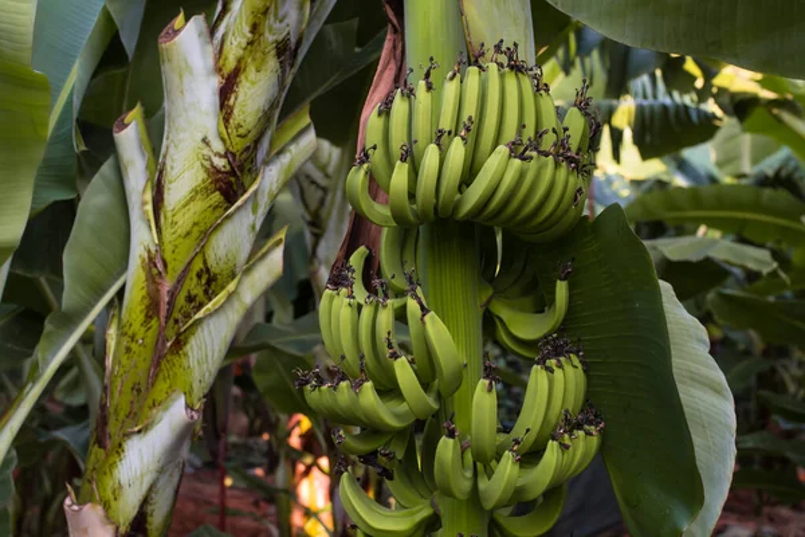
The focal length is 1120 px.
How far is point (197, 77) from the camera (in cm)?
189.6
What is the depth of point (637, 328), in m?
1.576
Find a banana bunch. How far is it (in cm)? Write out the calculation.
Position in the image: (478, 153)
Opposite edges: (357, 159), (588, 148)
Apparent span = √((588 - 357)² + (159 - 148)²) = 231 px
Real span ≈ 34.0 cm
Depth = focal length · real span / apparent span = 1120 · 34.0 / 231 = 164.8 cm
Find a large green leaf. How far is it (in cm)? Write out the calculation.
Position in the image: (714, 251)
Opposite edges: (644, 242), (776, 262)
Apparent span = √((776 - 644)² + (262 - 242)²) = 134 px
Real span ≈ 43.0 cm
Depth = focal length · real span / apparent span = 1120 · 43.0 / 134 = 359.4 cm
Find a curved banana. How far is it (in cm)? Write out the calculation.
Position in the image: (487, 118)
Opposite edges: (468, 180), (495, 63)
Apparent span = √((495 - 468)² + (180 - 63)²) = 120 px
Real span ≈ 17.6 cm
Depth = focal length · real span / apparent span = 1120 · 17.6 / 120 = 164.3 cm
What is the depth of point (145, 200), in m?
1.934
